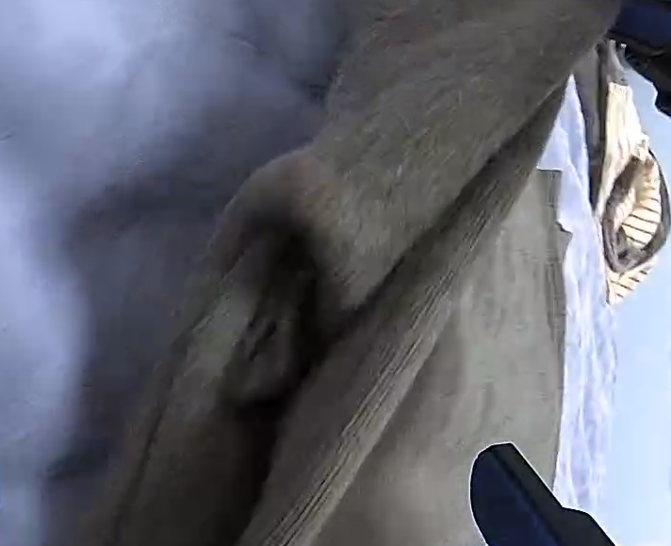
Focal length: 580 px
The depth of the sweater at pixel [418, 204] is 4 inches.
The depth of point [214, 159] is 6 inches.
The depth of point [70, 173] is 4 inches.
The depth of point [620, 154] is 30 inches.
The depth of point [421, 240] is 5 inches.
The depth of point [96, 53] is 4 inches.
